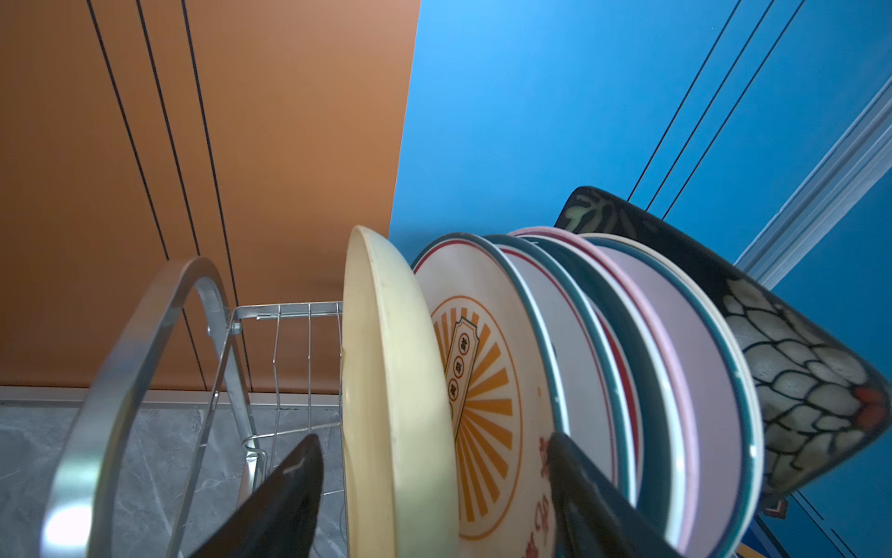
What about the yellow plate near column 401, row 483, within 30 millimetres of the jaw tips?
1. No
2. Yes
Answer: 2
